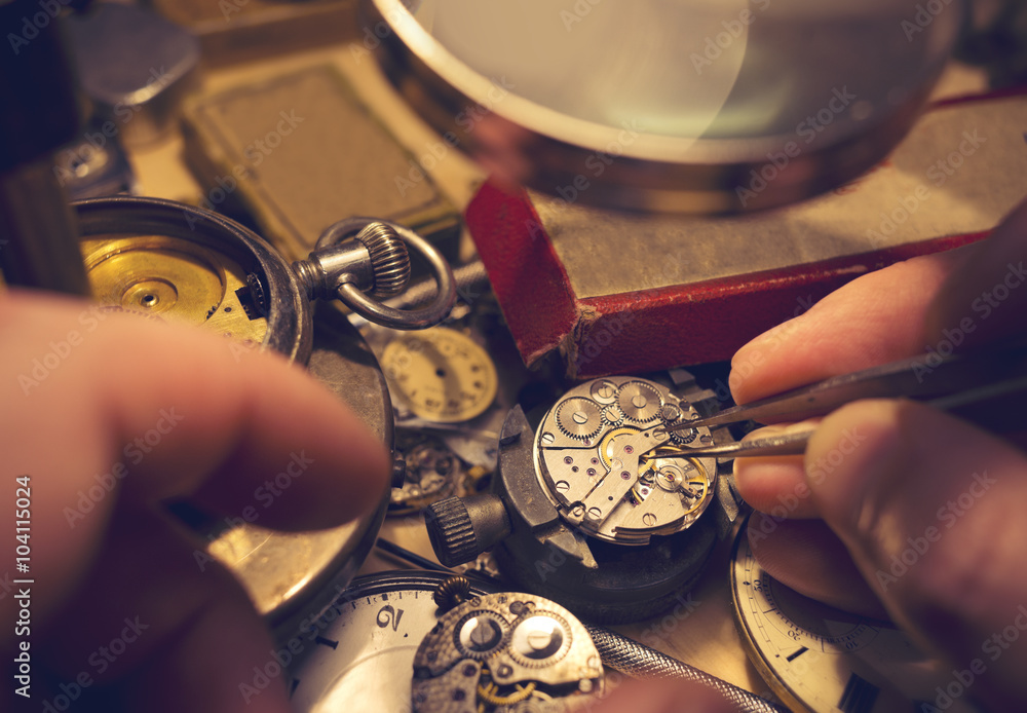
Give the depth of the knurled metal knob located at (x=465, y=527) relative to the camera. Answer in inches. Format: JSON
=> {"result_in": 4.9}
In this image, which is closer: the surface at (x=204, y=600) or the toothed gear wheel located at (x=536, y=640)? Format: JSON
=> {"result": "surface at (x=204, y=600)"}
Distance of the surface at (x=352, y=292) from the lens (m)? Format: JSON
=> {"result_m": 0.124}
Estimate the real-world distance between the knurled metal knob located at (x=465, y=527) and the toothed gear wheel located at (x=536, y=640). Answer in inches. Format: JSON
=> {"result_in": 0.6}
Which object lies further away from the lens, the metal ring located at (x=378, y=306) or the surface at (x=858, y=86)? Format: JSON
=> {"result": "metal ring located at (x=378, y=306)"}
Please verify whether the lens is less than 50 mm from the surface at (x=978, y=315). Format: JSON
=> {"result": false}
